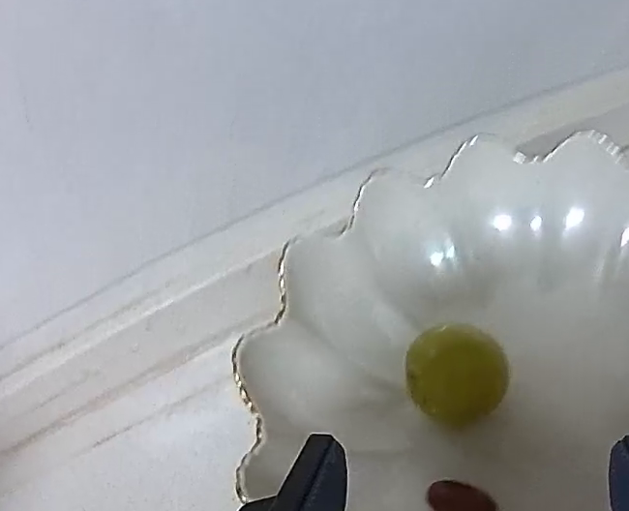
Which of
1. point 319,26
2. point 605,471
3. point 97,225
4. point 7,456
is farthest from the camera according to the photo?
point 7,456

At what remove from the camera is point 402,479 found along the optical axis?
25.8 cm

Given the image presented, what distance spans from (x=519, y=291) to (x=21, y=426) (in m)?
0.324

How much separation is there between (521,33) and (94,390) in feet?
1.112

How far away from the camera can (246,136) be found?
0.311 metres

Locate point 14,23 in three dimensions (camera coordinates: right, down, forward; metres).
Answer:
(-0.141, -0.102, 0.229)

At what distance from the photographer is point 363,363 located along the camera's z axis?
29.7 cm

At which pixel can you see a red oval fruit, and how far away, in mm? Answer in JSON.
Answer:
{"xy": [461, 502], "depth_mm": 232}

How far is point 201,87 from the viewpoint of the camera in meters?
0.284

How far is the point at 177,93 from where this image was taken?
0.924ft

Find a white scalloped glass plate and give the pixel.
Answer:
(582,239)

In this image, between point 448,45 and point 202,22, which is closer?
point 202,22

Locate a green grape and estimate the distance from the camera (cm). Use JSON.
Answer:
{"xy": [458, 372], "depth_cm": 25.0}

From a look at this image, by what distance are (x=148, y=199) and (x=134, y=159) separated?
0.026 metres

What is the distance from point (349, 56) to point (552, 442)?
8.65 inches

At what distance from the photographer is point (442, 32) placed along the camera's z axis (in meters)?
0.309

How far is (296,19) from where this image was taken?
0.279 m

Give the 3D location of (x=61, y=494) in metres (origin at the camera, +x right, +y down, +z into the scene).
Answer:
(-0.161, 0.136, 0.318)

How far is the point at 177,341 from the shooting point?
1.164 ft

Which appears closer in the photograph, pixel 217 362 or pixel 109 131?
pixel 109 131
